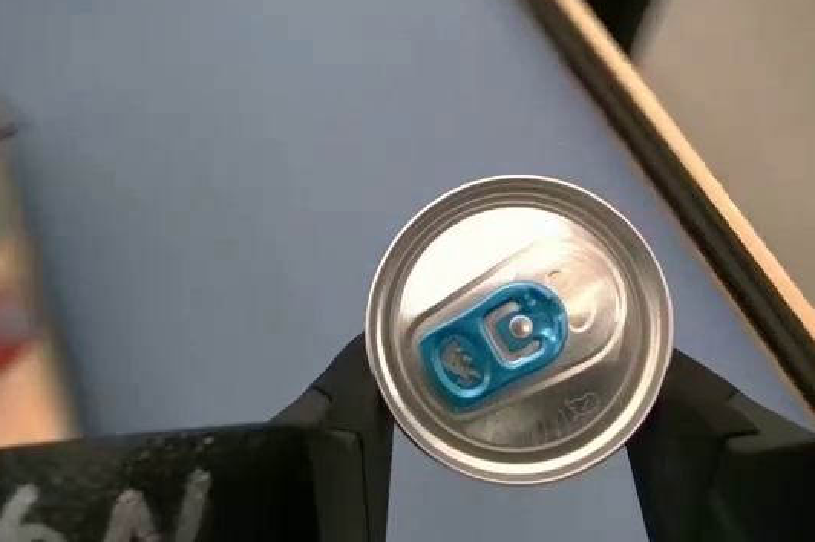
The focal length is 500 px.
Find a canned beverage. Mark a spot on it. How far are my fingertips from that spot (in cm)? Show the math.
Where the fingertips would meet: at (514, 351), depth: about 10.9 cm
Canned beverage: at (518, 329), depth: about 8.6 cm
Forward = object depth - fingertip depth = 8.6 - 10.9 = -2.3 cm
Right of the fingertips: about -0.2 cm
Down from the fingertips: about -0.8 cm
Distance = sqrt(forward^2 + right^2 + down^2) = sqrt((-2.3)^2 + (-0.2)^2 + (-0.8)^2) = 2.4 cm
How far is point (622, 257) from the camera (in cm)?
9.0
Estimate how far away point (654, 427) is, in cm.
8.5
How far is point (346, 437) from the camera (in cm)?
7.0
